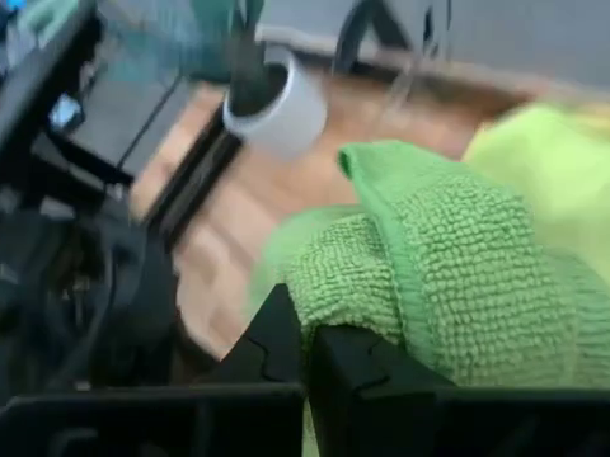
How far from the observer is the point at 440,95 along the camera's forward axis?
1.340 feet

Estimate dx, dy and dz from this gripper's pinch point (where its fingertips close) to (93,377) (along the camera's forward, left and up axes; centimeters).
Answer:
(14.6, 13.9, -7.8)

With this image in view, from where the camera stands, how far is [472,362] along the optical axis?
0.086 meters

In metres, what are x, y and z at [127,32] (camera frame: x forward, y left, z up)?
(0.404, 0.182, 0.201)

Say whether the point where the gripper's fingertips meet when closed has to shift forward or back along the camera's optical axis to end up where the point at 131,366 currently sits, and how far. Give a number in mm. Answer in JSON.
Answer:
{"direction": "forward", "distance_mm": 156}

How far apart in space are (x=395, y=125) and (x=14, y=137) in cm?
71.5

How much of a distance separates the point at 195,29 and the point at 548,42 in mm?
320

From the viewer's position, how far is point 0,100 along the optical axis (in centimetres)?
77.3

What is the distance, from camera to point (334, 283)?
0.286 ft

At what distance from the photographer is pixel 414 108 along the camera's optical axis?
422mm

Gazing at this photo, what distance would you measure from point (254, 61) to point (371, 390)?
412mm

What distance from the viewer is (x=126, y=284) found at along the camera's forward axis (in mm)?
249

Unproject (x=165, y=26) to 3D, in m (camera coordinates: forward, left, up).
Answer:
(0.393, 0.137, 0.200)

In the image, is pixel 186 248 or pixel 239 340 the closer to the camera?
pixel 239 340

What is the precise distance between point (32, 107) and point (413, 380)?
2.917 ft

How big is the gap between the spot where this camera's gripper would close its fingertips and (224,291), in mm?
365

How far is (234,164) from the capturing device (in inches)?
21.08

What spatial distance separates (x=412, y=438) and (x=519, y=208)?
69 mm

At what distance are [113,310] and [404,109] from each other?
0.333 meters

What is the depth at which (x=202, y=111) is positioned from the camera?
620 millimetres

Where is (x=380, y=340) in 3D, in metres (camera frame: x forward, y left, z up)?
(0.075, -0.013, -0.020)

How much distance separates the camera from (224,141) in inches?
21.63

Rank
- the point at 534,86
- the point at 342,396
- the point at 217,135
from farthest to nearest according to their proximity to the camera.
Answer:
the point at 217,135
the point at 534,86
the point at 342,396

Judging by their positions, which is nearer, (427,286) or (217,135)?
(427,286)

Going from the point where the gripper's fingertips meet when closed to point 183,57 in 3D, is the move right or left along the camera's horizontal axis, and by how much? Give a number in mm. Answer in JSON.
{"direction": "left", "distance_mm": 120}

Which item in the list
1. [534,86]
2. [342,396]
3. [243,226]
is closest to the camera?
[342,396]

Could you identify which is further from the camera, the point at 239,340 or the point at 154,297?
the point at 154,297
